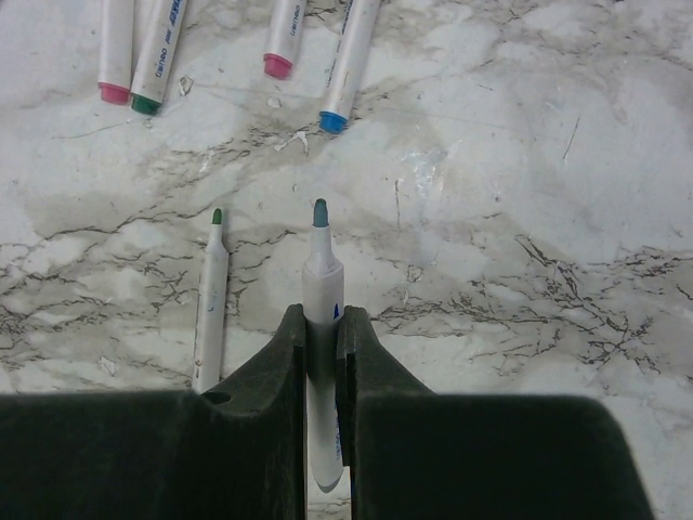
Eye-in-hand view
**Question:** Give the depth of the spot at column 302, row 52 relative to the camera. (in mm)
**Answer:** The camera is 189 millimetres from the spot at column 302, row 52.

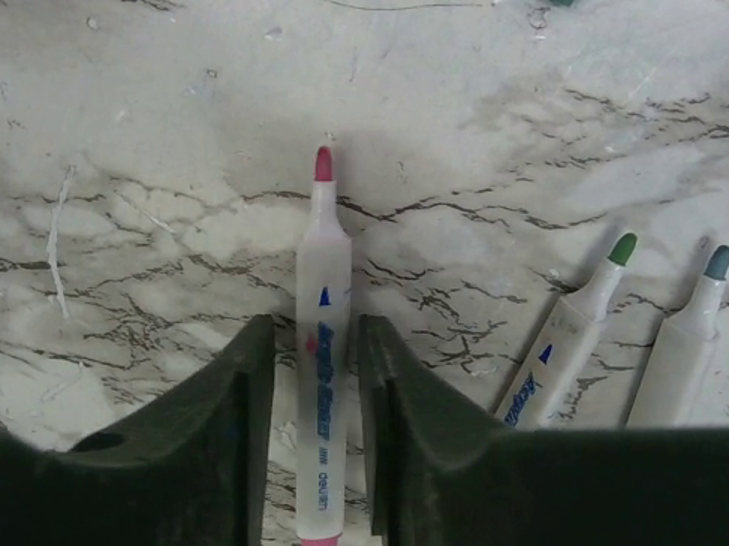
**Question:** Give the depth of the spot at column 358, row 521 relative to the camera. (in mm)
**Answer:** The camera is 176 millimetres from the spot at column 358, row 521.

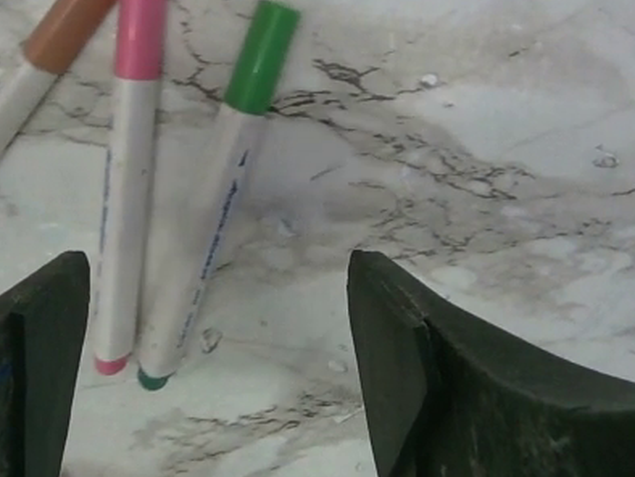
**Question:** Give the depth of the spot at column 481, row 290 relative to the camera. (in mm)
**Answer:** The camera is 204 millimetres from the spot at column 481, row 290.

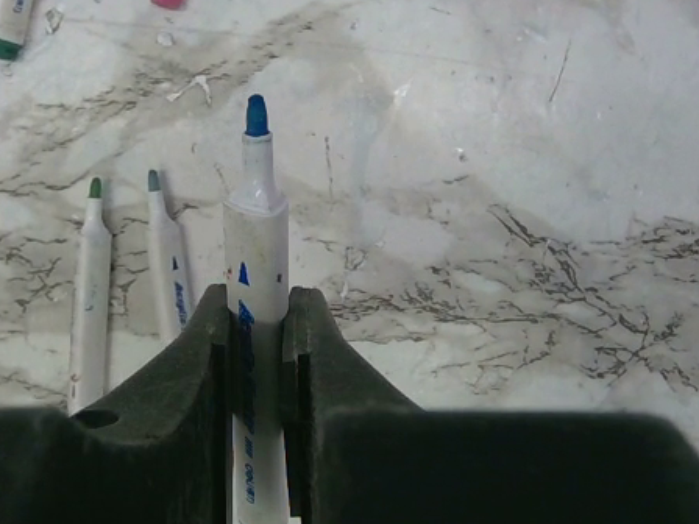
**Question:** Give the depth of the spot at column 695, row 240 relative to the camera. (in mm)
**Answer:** The camera is 222 millimetres from the spot at column 695, row 240.

